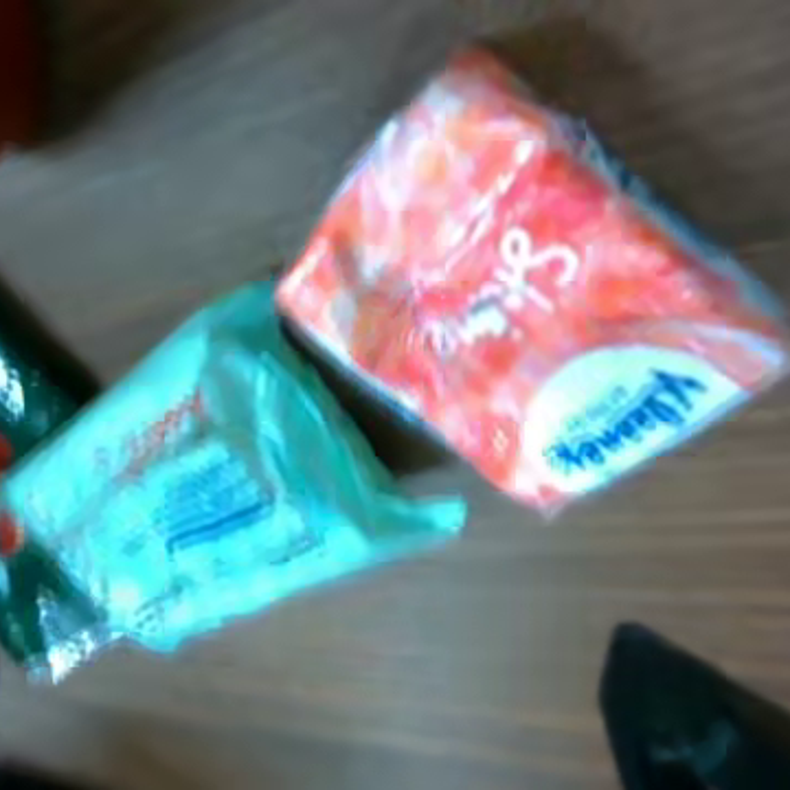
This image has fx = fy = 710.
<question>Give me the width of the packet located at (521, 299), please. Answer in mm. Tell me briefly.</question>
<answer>72 millimeters</answer>
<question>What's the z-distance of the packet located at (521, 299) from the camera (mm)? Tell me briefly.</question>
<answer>Approximately 120 millimeters.</answer>
